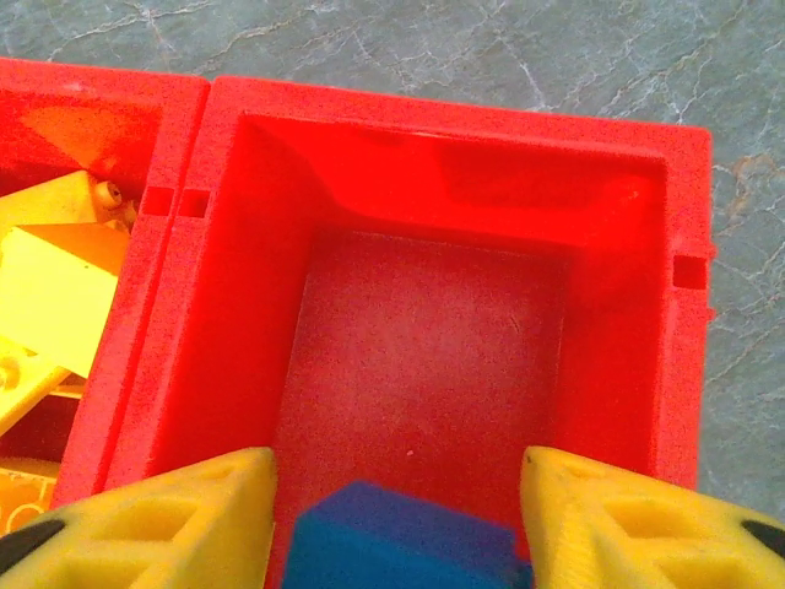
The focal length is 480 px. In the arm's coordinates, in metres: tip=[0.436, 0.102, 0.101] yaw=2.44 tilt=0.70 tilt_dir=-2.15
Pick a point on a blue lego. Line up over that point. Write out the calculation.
Blue lego: at (385, 552)
Where the gripper would land: (423, 443)
Offset right in the picture ≈ -0.003 m
Offset up in the picture ≈ -0.015 m
Picture right, in the arm's axes = (cos(yaw), sin(yaw)) = (cos(2.44), sin(2.44)) = (-0.764, 0.645)
Picture up, in the arm's axes = (-sin(yaw), cos(yaw)) = (-0.645, -0.764)
Move = offset right × picture right + offset up × picture up = -0.003 × (-0.764, 0.645) + (-0.015) × (-0.645, -0.764) = (0.012, 0.010) m
New position = tip + move = (0.436, 0.102) + (0.012, 0.010) = (0.448, 0.112) m
Distance to move = √(0.012² + 0.010²) = 0.016 m
Already lined up (within 0.02 m)? 0.016 < 0.02, so yes
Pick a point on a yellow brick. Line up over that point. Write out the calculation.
Yellow brick: at (58, 269)
Where the gripper would land: (423, 443)
Offset right in the picture ≈ -0.093 m
Offset up in the picture ≈ 0.048 m
Picture right, in the arm's axes = (cos(yaw), sin(yaw)) = (cos(2.44), sin(2.44)) = (-0.764, 0.645)
Picture up, in the arm's axes = (-sin(yaw), cos(yaw)) = (-0.645, -0.764)
Move = offset right × picture right + offset up × picture up = -0.093 × (-0.764, 0.645) + 0.048 × (-0.645, -0.764) = (0.040, -0.097) m
New position = tip + move = (0.436, 0.102) + (0.040, -0.097) = (0.476, 0.005) m
Distance to move = √(0.040² + (-0.097)²) = 0.105 m
Already lined up (within 0.02 m)? 0.105 ≥ 0.02, so no
